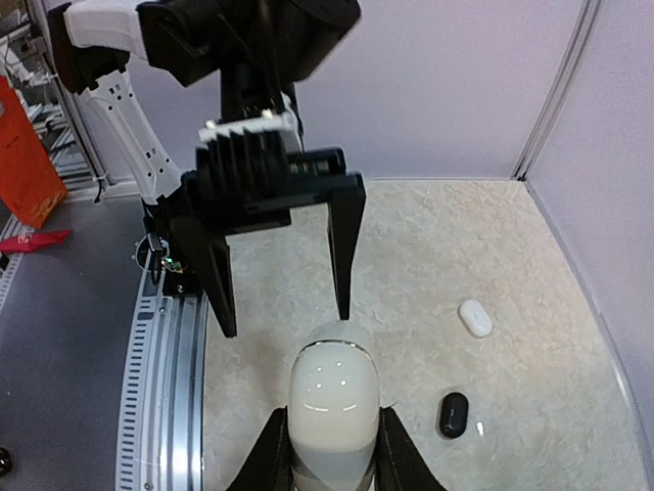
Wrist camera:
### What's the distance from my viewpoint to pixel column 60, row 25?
258 millimeters

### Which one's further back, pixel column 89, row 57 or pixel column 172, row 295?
pixel column 172, row 295

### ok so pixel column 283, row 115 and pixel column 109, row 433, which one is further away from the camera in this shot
pixel column 109, row 433

